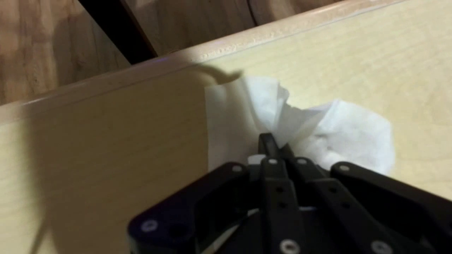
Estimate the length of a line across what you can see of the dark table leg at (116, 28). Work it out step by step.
Physical size: about 8.6 cm
Edges: (108, 36), (133, 15)
Size in pixels = sqrt((133 - 108)^2 + (36 - 15)^2) = 33 px
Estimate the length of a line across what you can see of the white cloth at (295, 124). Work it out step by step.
Physical size: about 11.7 cm
Edges: (207, 123), (390, 127)
Size in pixels = sqrt((390 - 207)^2 + (127 - 123)^2) = 183 px
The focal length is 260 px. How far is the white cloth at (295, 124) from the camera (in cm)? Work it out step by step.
Depth = focal length * physical size / size in pixels = 260 * 11.7 / 183 = 16.6 cm
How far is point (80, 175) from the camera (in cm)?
18.3
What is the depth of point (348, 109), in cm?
16.1
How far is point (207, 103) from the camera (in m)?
0.183
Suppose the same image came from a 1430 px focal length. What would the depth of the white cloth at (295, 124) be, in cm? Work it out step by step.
Depth = focal length * physical size / size in pixels = 1430 * 11.7 / 183 = 91.4 cm
